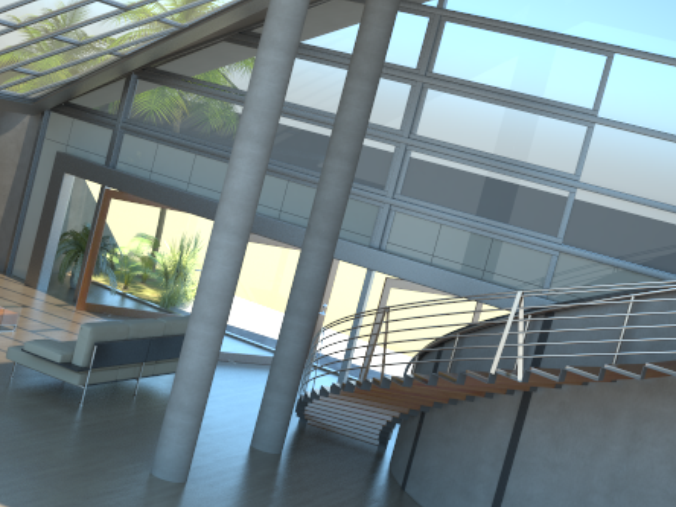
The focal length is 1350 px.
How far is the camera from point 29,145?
889 inches

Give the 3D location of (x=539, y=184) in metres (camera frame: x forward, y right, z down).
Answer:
(18.54, 2.73, -0.93)

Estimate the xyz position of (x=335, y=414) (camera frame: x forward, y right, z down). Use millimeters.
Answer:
(16509, -36, 1962)

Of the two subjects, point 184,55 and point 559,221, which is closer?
point 559,221

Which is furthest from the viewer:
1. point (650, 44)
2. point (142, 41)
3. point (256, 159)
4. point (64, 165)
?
point (64, 165)

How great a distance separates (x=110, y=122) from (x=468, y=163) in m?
6.15

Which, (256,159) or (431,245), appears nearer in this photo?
(256,159)

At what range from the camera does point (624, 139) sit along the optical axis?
18187 millimetres

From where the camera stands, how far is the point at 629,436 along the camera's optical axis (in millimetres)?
13115

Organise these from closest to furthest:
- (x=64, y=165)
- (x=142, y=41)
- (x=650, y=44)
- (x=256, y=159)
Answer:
(x=256, y=159)
(x=650, y=44)
(x=142, y=41)
(x=64, y=165)

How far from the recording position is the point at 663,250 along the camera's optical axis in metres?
18.1

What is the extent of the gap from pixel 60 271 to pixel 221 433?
7573mm

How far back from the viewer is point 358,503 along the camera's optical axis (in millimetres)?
14491

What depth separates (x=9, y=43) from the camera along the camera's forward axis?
18.4 m

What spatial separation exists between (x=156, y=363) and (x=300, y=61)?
5387 mm

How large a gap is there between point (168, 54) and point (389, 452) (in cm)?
749

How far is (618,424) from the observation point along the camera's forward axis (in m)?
13.2

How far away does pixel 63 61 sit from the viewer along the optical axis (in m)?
19.9

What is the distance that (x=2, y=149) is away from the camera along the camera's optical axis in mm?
22933

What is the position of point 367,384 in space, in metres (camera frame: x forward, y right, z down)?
(14.10, 0.30, 1.36)

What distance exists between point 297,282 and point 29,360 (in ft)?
10.7

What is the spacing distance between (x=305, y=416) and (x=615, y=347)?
514 cm

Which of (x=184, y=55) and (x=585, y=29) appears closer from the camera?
(x=585, y=29)
